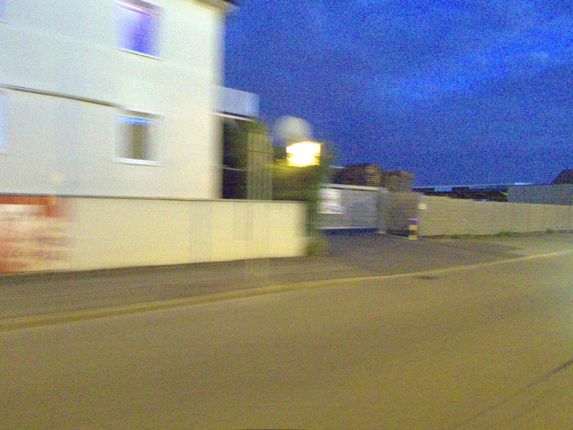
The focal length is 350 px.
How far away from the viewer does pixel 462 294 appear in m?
7.12

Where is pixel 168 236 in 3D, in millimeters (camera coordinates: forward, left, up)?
(8101, 2753, -481)

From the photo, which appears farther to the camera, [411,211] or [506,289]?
[411,211]

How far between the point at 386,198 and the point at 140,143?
12.8 m

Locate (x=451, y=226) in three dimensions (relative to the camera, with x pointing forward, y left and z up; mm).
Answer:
(19139, -8773, -587)

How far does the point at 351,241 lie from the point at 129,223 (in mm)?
9860

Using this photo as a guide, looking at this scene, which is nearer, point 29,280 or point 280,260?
point 29,280

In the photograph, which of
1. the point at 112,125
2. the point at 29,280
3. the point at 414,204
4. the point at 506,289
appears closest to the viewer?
the point at 29,280

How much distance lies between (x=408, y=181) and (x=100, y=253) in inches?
1030

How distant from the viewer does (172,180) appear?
1042 centimetres

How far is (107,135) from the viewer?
9340 mm

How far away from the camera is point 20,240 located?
638 centimetres

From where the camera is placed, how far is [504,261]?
1260 cm

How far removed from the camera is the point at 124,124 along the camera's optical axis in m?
9.87

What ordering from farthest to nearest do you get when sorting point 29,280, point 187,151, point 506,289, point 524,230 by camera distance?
point 524,230
point 187,151
point 506,289
point 29,280

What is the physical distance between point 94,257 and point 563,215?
1329 inches

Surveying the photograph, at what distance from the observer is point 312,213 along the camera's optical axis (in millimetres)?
10734

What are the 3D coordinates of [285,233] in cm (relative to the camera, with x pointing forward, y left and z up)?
(1011, 3, -52)

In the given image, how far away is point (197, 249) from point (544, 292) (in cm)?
758

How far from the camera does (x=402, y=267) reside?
33.6 feet

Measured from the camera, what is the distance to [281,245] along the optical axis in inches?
394

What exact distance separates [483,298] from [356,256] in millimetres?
4929

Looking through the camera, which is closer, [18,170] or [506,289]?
[506,289]
